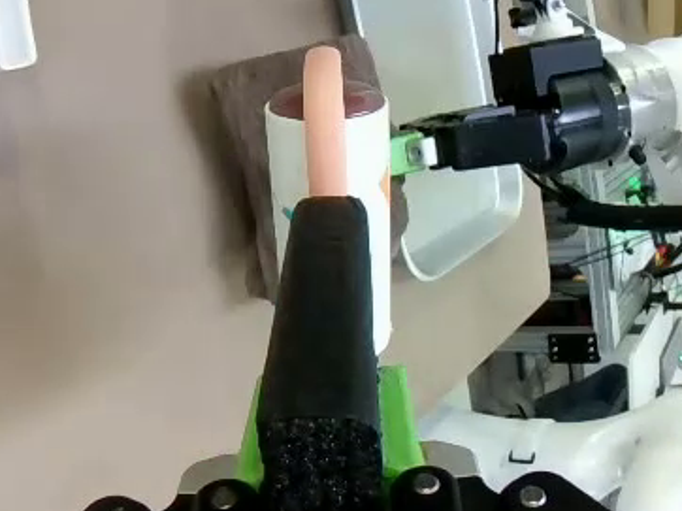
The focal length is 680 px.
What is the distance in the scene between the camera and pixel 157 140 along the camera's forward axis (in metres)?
0.405

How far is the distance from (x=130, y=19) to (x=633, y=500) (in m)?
0.702

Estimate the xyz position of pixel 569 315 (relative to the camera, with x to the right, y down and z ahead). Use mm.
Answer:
(760, 202, 2170)

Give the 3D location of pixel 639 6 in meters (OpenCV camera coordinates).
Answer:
(1.193, -0.984, 2.412)

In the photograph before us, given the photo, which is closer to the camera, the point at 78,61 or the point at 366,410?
the point at 366,410

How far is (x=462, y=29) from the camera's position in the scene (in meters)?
0.761

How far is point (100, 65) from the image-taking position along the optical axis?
1.215ft

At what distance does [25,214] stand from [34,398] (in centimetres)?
9.8

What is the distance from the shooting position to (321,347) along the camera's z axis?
0.382ft

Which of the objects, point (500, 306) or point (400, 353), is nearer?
point (400, 353)

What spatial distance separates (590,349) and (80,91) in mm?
2102

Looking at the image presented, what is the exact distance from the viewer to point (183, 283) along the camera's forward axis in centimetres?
42.0

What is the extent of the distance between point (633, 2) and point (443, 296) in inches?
83.85

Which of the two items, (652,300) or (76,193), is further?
(652,300)

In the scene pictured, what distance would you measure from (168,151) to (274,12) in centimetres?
15.7

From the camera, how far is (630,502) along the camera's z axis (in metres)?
0.702

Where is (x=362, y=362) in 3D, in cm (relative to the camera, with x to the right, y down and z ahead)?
(0.4, 1.8, 11.5)

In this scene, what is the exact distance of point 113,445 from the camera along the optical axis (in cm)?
37.2

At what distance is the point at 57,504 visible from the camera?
0.338 m

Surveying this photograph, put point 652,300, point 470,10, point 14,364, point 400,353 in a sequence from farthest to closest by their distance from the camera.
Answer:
1. point 652,300
2. point 470,10
3. point 400,353
4. point 14,364

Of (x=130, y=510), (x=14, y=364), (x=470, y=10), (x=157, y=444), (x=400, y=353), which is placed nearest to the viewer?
(x=130, y=510)

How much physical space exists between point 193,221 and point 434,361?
342mm

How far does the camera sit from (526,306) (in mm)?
899
